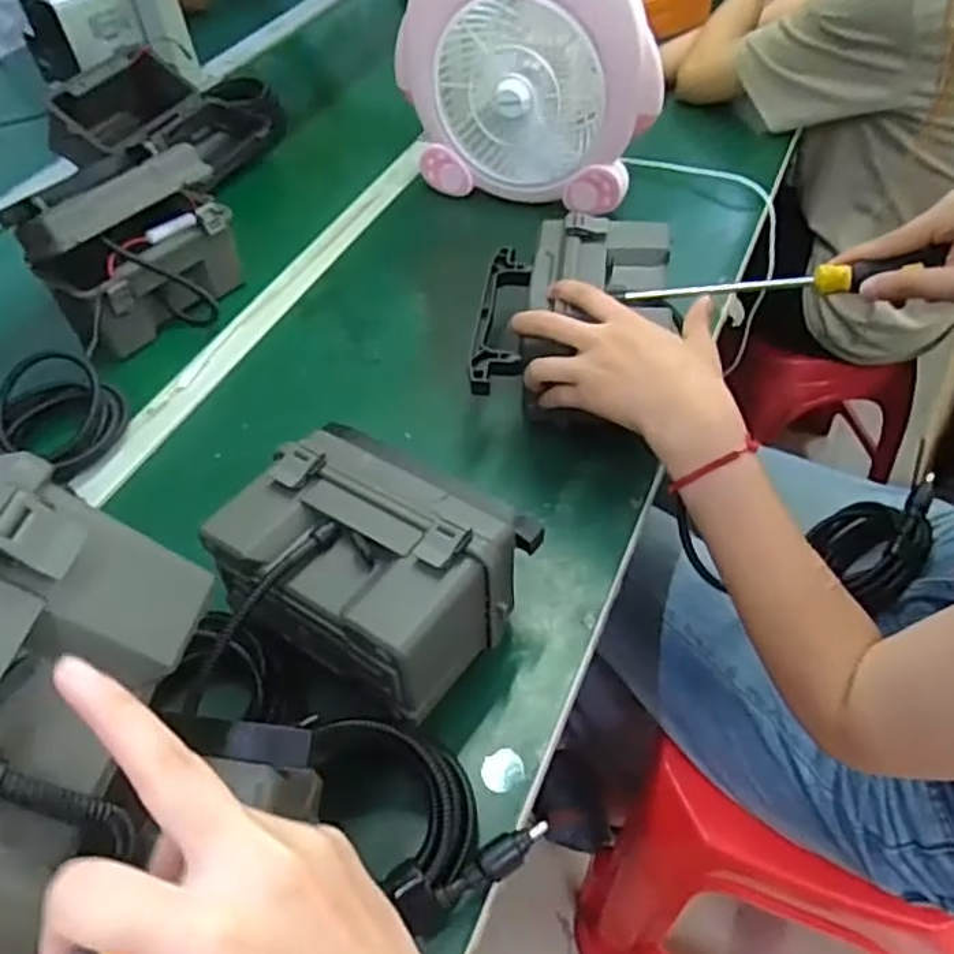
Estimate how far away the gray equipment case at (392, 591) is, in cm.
50.2
